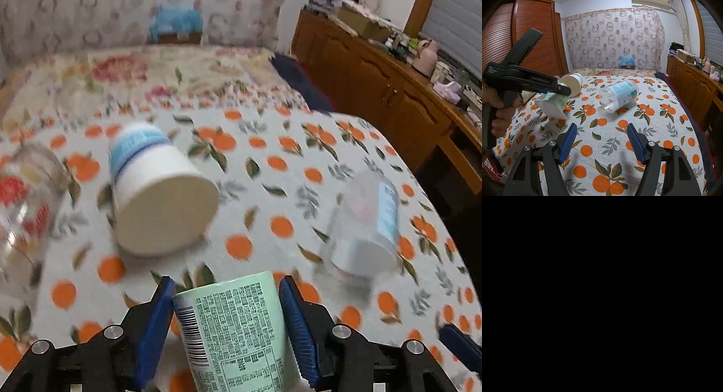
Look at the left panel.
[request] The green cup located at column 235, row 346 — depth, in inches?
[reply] 3.3 in
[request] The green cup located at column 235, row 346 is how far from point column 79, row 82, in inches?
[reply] 42.5 in
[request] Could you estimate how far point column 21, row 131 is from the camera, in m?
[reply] 0.539 m
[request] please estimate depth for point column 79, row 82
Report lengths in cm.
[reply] 80.3 cm
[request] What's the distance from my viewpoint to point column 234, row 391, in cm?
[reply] 7.7 cm
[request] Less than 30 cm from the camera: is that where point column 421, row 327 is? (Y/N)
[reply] Y
